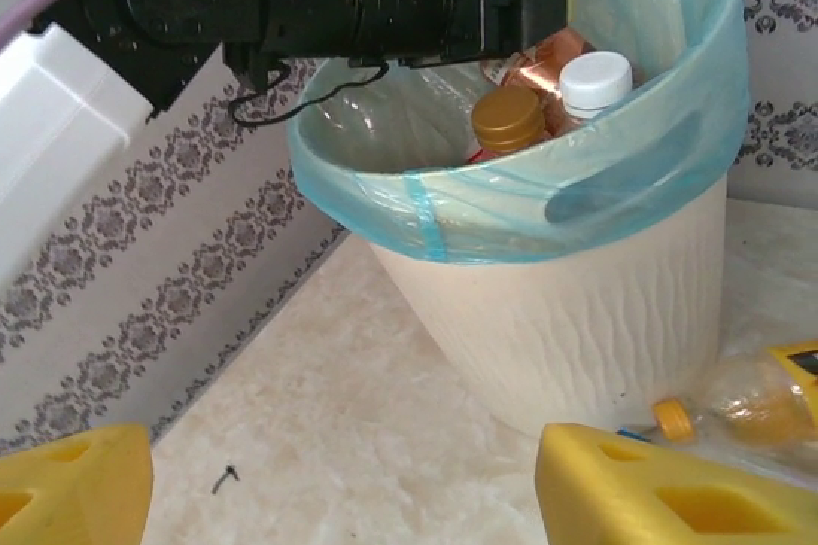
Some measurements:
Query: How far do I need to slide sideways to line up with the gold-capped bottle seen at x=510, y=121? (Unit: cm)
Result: right 9.7 cm
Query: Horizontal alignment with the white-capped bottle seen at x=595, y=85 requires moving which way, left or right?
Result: right
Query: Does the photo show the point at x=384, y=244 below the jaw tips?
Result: no
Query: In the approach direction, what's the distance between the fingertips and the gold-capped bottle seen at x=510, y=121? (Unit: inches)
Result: 10.2 in
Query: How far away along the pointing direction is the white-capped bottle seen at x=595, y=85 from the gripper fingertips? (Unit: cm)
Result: 20.9 cm
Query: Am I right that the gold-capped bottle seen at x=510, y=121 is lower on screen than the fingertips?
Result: no
